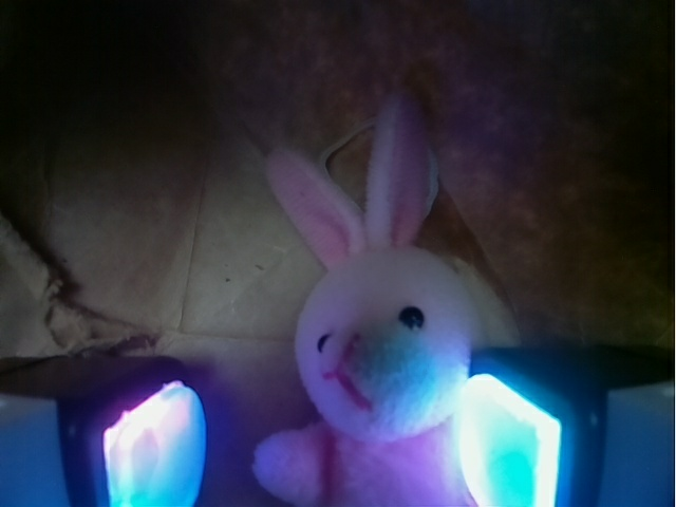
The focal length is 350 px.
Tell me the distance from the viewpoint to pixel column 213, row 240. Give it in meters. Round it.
Pixel column 213, row 240 sits about 0.08 m away.

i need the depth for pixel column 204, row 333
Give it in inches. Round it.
Roughly 3 in.

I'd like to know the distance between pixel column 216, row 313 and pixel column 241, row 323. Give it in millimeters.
Just about 6 mm.

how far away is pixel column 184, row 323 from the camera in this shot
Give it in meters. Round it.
Around 0.07 m.

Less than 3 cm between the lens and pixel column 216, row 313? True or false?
False.

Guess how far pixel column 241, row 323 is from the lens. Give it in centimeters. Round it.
Depth: 8 cm.

